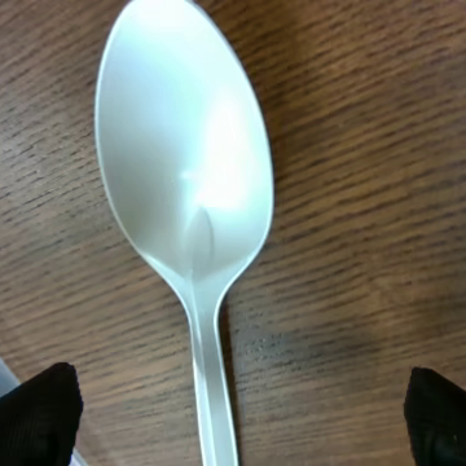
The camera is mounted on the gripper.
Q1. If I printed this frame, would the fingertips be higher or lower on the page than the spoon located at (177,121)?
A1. lower

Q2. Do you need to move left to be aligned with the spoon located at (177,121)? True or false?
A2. true

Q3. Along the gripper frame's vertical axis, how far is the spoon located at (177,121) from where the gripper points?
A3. 56 millimeters up

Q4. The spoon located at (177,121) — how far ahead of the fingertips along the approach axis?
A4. 14 millimeters

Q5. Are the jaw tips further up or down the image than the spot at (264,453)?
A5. up

